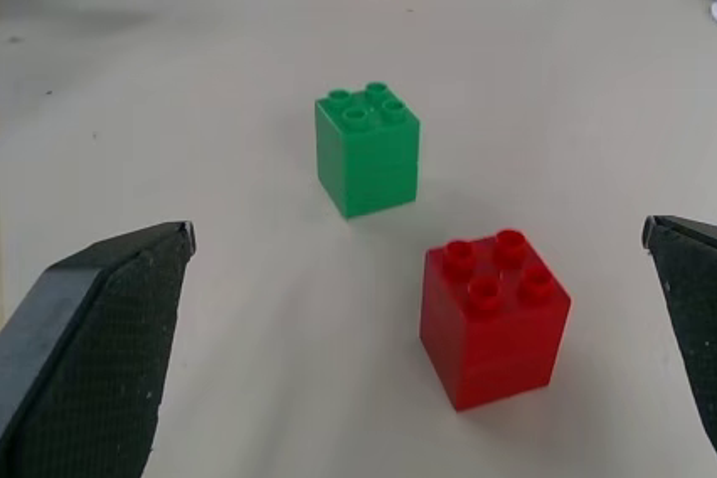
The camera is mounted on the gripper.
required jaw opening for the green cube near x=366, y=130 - 4.1 cm
